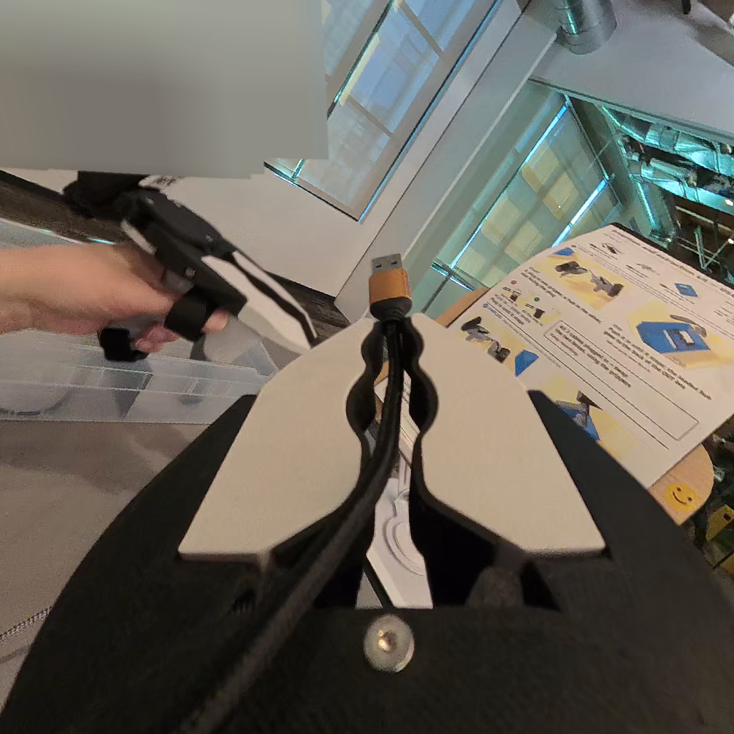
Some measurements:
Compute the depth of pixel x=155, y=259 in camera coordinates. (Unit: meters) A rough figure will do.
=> Somewhere near 0.27 m.
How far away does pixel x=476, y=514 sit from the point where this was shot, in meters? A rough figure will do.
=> 0.07 m or so.
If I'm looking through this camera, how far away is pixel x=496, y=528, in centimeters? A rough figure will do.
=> It's 7 cm away.
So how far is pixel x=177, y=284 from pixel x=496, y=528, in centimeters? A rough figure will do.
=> Roughly 27 cm.
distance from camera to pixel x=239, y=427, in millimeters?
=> Roughly 89 mm from the viewpoint.
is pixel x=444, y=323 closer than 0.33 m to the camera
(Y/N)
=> N
